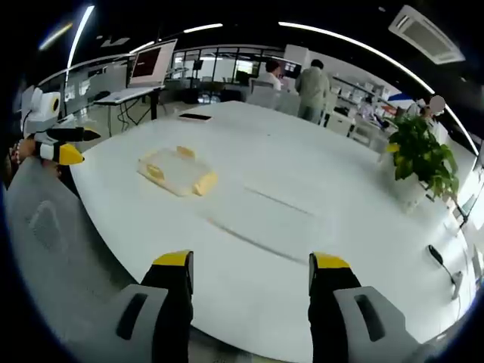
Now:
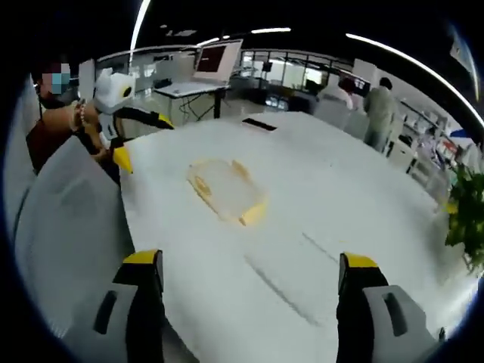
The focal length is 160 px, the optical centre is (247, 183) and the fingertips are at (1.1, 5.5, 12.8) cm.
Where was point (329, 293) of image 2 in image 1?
[297, 233]
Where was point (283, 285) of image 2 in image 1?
[250, 234]
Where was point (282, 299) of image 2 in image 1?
[253, 244]
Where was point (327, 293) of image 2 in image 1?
[296, 233]
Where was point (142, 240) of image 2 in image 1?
[104, 226]
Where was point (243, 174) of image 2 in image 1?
[190, 155]
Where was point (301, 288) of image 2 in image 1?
[269, 235]
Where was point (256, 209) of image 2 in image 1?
[208, 180]
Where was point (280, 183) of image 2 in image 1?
[224, 158]
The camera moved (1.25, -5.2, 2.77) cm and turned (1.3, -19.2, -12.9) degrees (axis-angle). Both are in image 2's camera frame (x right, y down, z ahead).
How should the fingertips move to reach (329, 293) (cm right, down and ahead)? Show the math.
Same point in image 1: (297, 233)
Lens distortion: too large to triangulate
Depth by eye ≈ 17.7 cm
Right of the camera ≈ 12.4 cm
Down from the camera ≈ 16.6 cm
Offset = (right, down, depth) − fingertips = (12.4, 16.6, 17.7) − (1.1, 5.5, 12.8) = (11.3, 11.1, 4.9) cm
Would the fingertips close on that exact spot? no
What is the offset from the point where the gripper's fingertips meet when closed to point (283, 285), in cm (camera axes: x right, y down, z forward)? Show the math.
Same point in image 1: (250, 234)
Lens distortion: too large to triangulate
Depth by eye ≈ 18.9 cm
Right of the camera ≈ 5.0 cm
Down from the camera ≈ 14.4 cm
Offset = (right, down, depth) − fingertips = (5.0, 14.4, 18.9) − (1.1, 5.5, 12.8) = (3.9, 8.9, 6.1) cm
Would the fingertips close on that exact spot? no
